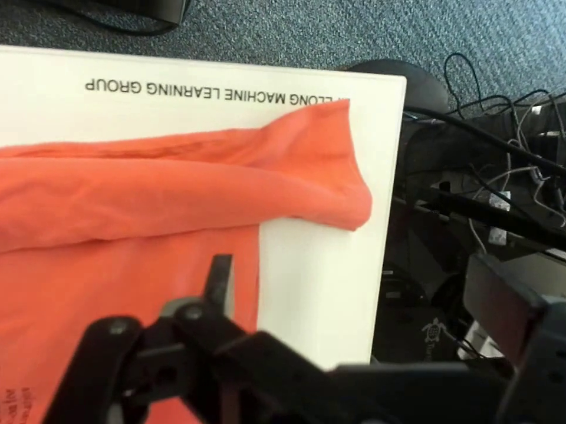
What's the distance to point column 151, row 59 from the camera position, in inches? A rough figure will do.
Answer:
roughly 9 in
Estimate how far from the lens the straight hem seen at column 249, row 271 is. Give it in inches. A rough figure will do.
Answer:
roughly 11 in
The sleeve seen at column 121, row 196 closer than 4 in to the lens?
Answer:
no
Please tell me the depth of point column 432, row 345 as seen from the camera. Give it in inches. A rough figure will do.
Answer:
roughly 38 in
As seen in the photo, which lies farther from the camera: point column 483, row 271 or point column 73, row 263?
Answer:
point column 73, row 263
